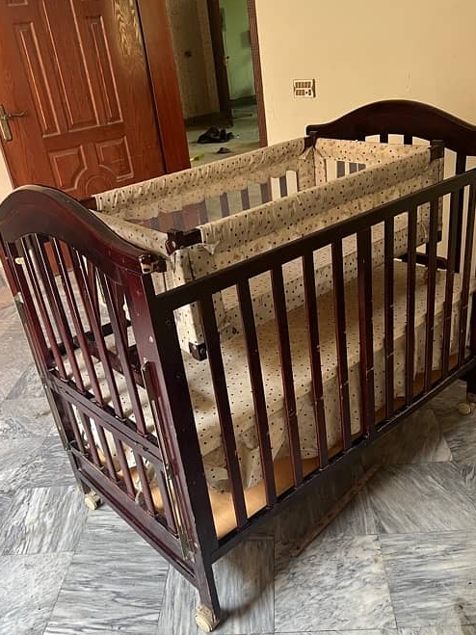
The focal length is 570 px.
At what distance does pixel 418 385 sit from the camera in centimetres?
175

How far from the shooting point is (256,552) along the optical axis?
4.91ft

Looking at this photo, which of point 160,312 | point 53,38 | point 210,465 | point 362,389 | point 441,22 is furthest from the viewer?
point 53,38

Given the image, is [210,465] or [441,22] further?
[441,22]

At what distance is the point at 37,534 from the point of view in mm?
1654

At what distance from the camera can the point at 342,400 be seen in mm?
1433

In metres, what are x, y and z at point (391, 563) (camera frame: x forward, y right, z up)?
(1.41, 0.39, -0.62)

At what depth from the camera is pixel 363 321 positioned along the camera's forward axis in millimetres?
1386

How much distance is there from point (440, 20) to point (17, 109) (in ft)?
7.18

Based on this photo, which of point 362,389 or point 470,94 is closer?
point 362,389

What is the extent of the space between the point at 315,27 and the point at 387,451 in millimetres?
1898

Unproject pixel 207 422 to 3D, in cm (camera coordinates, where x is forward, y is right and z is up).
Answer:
(126, -7, -23)

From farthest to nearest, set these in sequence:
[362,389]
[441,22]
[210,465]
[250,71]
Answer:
[250,71]
[441,22]
[362,389]
[210,465]

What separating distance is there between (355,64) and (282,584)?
6.98 feet

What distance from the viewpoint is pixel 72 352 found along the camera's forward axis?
4.59ft

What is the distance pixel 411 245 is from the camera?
56.3 inches

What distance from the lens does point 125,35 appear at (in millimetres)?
3490

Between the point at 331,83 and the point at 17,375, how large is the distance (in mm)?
1937

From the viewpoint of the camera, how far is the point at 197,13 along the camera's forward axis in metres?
8.49

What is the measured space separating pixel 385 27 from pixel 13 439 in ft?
7.17

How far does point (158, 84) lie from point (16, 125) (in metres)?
0.98

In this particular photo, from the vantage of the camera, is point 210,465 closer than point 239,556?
Yes

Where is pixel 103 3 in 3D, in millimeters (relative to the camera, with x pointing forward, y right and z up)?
(3355, -768, 1797)
